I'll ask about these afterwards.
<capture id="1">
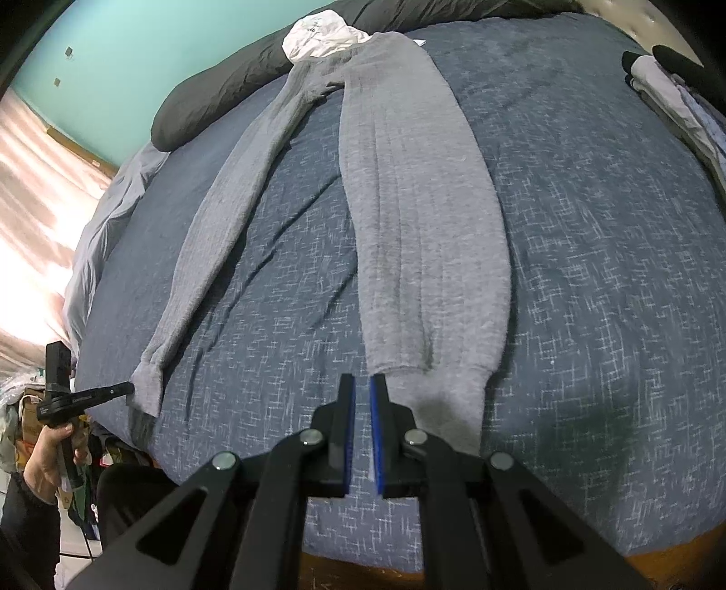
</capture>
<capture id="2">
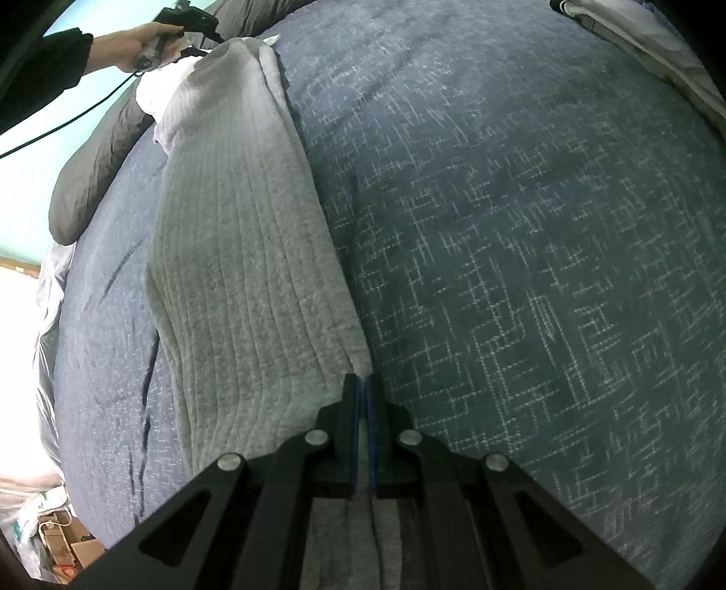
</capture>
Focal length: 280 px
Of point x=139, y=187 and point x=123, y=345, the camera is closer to point x=123, y=345.
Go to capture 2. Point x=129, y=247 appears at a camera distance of 13.1 in.
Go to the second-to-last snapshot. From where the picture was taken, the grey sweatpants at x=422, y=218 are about 9.1 in away.
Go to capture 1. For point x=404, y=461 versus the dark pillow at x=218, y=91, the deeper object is the dark pillow at x=218, y=91.
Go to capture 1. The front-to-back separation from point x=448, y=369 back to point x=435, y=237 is 2.1 in.
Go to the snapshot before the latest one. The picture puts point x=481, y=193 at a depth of 8.3 in.
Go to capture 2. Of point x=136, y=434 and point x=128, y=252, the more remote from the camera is point x=128, y=252.
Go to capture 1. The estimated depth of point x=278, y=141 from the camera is 15.3 in.
